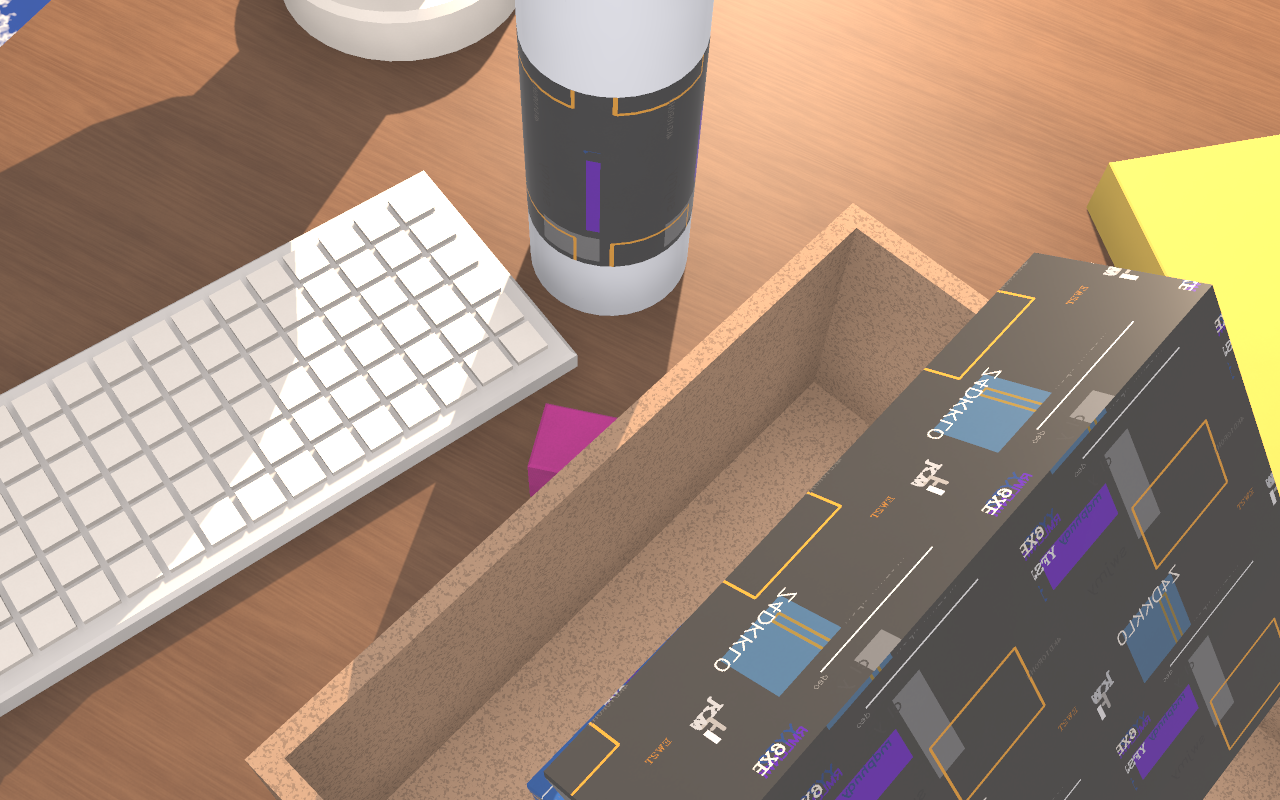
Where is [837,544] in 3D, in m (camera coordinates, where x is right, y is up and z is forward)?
(0.053, -0.038, 0.369)

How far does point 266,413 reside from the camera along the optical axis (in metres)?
0.603

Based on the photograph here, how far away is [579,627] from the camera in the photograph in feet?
1.881

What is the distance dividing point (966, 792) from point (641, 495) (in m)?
0.207

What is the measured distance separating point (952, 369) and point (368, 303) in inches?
12.54

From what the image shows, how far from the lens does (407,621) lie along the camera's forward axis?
0.449m

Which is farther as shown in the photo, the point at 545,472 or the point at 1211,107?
the point at 1211,107

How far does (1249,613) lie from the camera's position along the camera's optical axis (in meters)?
0.424

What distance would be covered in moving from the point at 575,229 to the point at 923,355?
158mm

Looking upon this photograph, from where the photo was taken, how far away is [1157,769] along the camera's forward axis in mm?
415

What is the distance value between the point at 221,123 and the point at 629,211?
0.247m

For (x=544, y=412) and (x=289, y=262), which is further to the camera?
(x=289, y=262)

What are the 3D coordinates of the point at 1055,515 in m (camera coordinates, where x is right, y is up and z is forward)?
(0.107, -0.030, 0.357)

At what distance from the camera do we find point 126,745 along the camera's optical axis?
546 millimetres

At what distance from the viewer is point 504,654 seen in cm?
53.4

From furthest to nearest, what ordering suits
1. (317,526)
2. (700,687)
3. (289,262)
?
(289,262), (317,526), (700,687)

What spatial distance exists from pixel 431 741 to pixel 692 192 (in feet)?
0.852

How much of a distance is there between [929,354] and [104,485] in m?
0.347

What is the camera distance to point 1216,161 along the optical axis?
0.666 m

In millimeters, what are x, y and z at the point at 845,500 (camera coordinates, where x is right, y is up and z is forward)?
(56, -28, 380)

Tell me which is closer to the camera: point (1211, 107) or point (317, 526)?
point (317, 526)

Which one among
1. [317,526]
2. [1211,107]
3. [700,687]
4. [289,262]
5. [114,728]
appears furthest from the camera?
[1211,107]

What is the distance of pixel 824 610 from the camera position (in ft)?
1.159
